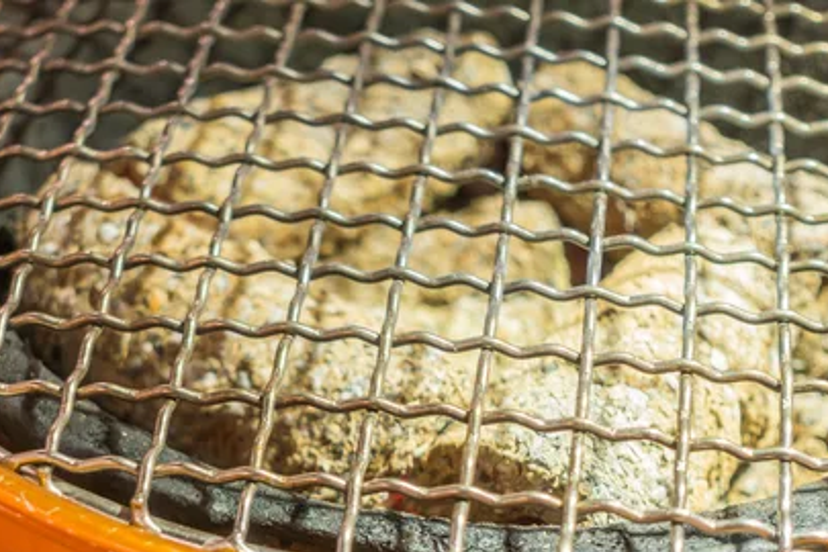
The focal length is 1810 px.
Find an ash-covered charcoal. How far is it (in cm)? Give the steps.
Pixel: (258, 356)
Opposite edges: (29, 291), (532, 336)
Span in pixels = sqrt((532 - 29)^2 + (336 - 291)^2) = 505 px
True span ≈ 8.8 cm
Depth = focal length * true span / span in pixels = 1810 * 8.8 / 505 = 31.5 cm
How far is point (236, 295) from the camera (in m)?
0.317
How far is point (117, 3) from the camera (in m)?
0.373
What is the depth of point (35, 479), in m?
0.282
